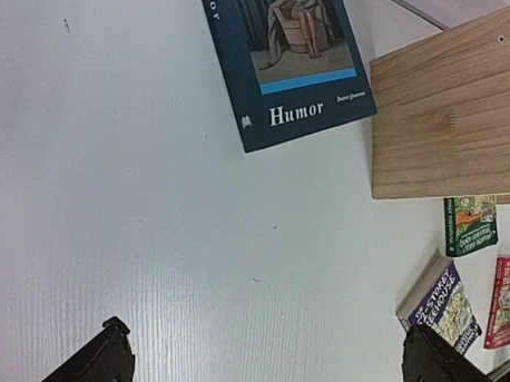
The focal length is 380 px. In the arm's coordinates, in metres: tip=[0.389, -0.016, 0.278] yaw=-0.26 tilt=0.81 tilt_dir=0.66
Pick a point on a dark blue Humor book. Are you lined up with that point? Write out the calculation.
Dark blue Humor book: pixel (283, 36)
Where the gripper would land, going straight down: (111, 255)
Offset right in the image ~ 0.158 m
Offset up in the image ~ 0.232 m
Image right, in the arm's axes = (cos(yaw), sin(yaw)) = (cos(-0.26), sin(-0.26)) = (0.966, -0.257)
Image up, in the arm's axes = (-sin(yaw), cos(yaw)) = (0.257, 0.966)
Move = offset right * image right + offset up * image up = 0.158 * (0.966, -0.257) + 0.232 * (0.257, 0.966) = (0.212, 0.184) m
Target = tip + move = (0.389, -0.016) + (0.212, 0.184) = (0.601, 0.168) m
Length of the move = sqrt(0.212**2 + 0.184**2) = 0.281 m
Lined up (within 0.02 m)? 0.281 >= 0.02, so no
